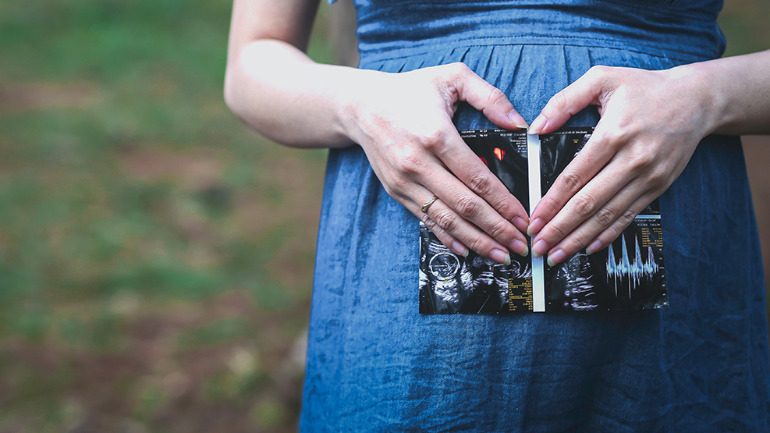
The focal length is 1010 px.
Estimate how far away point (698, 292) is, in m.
0.795
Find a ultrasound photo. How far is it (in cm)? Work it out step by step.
Location: (559, 283)
Edge pixels: (421, 236), (662, 258)
Apparent span = sqrt((662 - 421)**2 + (258 - 236)**2) = 242 px
Real span ~ 18.5 cm
Depth = focal length * real span / apparent span = 1010 * 18.5 / 242 = 77.2 cm
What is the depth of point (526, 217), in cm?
76.4
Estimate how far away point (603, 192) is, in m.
0.745
